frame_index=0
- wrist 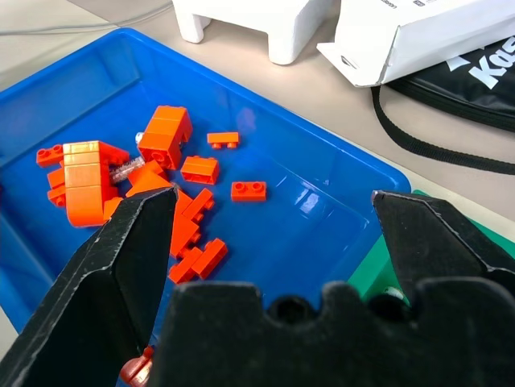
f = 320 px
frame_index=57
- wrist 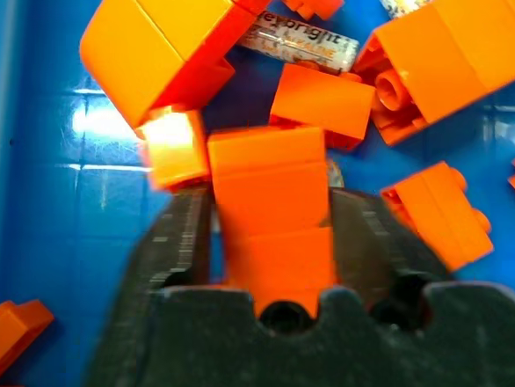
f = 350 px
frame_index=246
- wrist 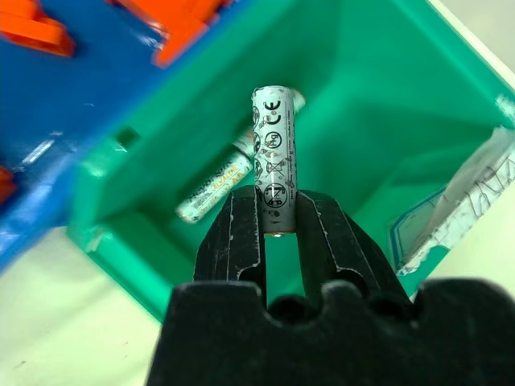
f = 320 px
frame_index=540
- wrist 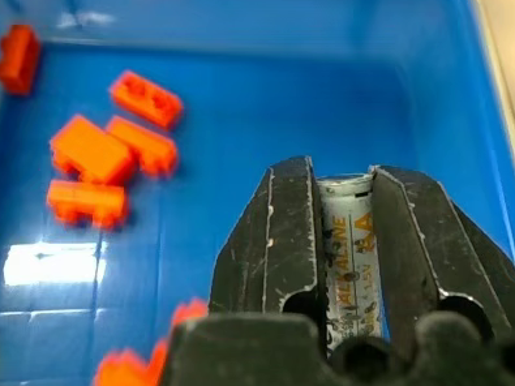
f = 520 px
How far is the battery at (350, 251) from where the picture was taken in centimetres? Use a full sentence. In this image, the depth of the battery at (350, 251) is roughly 10.4 centimeters.
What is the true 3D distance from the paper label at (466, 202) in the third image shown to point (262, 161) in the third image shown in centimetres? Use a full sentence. The straight-line distance between the paper label at (466, 202) in the third image shown and point (262, 161) in the third image shown is 7.9 centimeters.
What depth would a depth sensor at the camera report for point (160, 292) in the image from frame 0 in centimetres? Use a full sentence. The camera depth at point (160, 292) in the image from frame 0 is 8.2 centimeters.
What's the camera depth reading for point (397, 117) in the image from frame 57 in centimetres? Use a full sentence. The distance from the camera to point (397, 117) in the image from frame 57 comes out to 11.3 centimeters.
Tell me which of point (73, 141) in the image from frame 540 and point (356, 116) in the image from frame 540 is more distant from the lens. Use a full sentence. Comparing point (356, 116) in the image from frame 540 and point (73, 141) in the image from frame 540, the more distant object is point (356, 116) in the image from frame 540.
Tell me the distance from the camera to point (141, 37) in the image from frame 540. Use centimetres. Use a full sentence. The depth of point (141, 37) in the image from frame 540 is 25.4 centimeters.
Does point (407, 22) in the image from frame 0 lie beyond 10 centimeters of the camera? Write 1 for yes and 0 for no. 1
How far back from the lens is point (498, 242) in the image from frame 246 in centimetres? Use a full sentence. From the lens, point (498, 242) in the image from frame 246 is about 21.0 centimeters away.
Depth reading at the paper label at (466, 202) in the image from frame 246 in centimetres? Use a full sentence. The camera is separated from the paper label at (466, 202) in the image from frame 246 by 11.8 centimeters.
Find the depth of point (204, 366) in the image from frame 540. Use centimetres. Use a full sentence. Along the camera's viewing axis, point (204, 366) in the image from frame 540 is 5.7 centimeters out.
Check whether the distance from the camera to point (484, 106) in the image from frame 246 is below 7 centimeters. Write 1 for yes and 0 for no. 0
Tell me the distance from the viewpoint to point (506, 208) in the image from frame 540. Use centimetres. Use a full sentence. Point (506, 208) in the image from frame 540 is at a depth of 19.1 centimeters.
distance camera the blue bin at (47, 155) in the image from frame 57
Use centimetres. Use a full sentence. The blue bin at (47, 155) in the image from frame 57 sits 11.9 centimeters from the camera.
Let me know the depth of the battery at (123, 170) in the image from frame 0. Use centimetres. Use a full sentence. The image puts the battery at (123, 170) in the image from frame 0 at a depth of 26.2 centimeters.
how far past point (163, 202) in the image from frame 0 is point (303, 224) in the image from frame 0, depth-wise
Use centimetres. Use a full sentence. The depth of point (303, 224) in the image from frame 0 minus the depth of point (163, 202) in the image from frame 0 comes out to 15.2 centimeters.
